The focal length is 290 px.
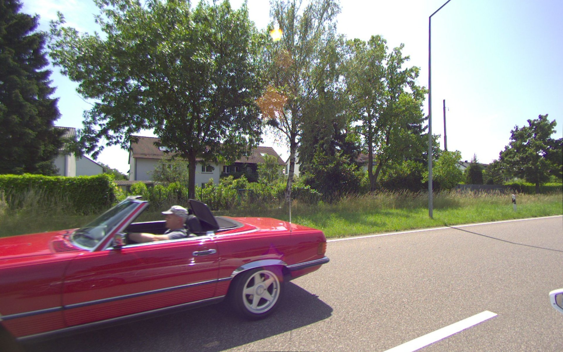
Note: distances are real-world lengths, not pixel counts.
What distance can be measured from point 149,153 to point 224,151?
30846mm

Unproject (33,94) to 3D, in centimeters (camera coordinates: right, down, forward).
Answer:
(-1721, -552, 1986)

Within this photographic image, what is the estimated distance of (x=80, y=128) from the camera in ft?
39.1

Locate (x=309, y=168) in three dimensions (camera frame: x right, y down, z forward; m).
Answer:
(2.26, -0.77, 24.95)

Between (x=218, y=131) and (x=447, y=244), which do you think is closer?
(x=447, y=244)

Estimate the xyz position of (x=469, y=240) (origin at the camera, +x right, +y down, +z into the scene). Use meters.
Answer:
(4.81, 1.57, 7.50)

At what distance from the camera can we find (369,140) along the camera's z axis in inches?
849

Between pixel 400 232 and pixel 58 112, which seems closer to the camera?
pixel 400 232

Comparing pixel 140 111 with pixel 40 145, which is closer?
pixel 140 111

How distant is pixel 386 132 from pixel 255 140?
10.7 meters

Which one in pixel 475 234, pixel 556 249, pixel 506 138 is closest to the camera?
pixel 556 249

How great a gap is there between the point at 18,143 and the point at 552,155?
51.5m

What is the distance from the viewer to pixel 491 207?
51.0 ft

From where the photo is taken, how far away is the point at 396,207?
14799mm

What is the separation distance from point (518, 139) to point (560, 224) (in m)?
31.6

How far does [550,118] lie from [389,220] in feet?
128

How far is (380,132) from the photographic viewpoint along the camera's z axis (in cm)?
2306

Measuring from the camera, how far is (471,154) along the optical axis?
41.7 m

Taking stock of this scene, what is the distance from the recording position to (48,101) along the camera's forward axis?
20.3m

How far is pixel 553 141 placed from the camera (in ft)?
113

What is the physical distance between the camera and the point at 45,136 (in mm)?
21104

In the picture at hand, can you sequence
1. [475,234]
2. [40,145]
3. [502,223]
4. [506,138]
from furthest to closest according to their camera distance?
[506,138], [40,145], [502,223], [475,234]

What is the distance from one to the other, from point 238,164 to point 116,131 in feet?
122
